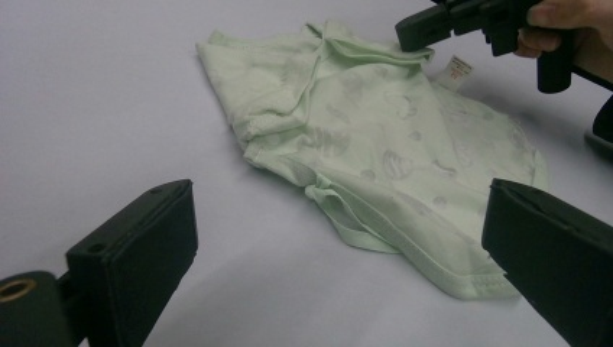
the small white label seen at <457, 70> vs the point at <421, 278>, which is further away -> The small white label seen at <457, 70> is the more distant one.
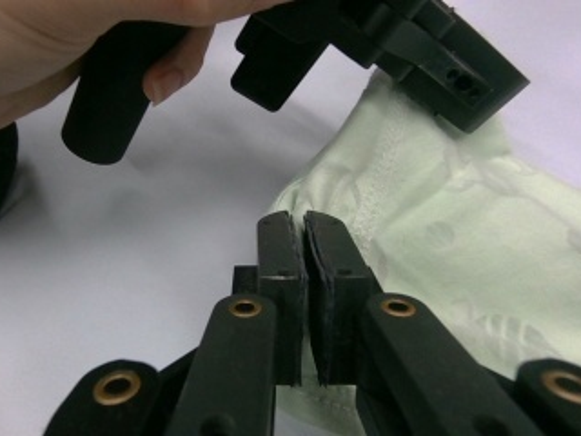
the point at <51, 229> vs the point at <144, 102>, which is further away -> The point at <51, 229> is the more distant one.
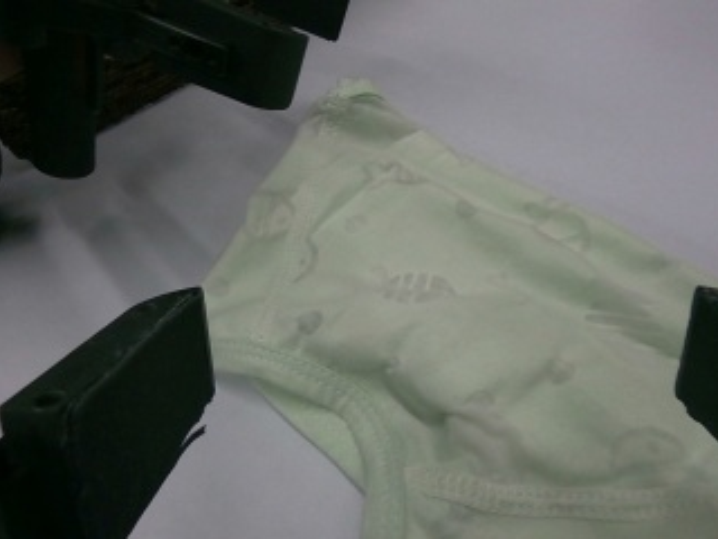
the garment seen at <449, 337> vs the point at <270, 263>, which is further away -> The point at <270, 263> is the more distant one.
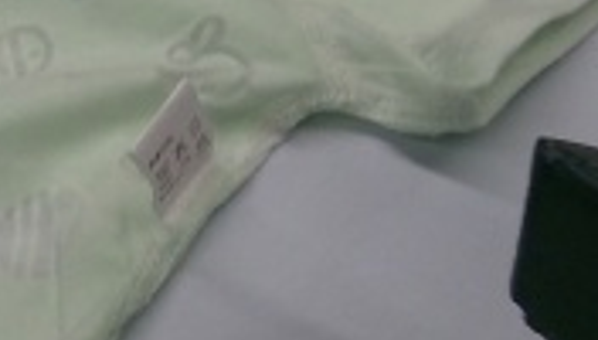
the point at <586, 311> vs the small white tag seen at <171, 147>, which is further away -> The small white tag seen at <171, 147> is the more distant one.
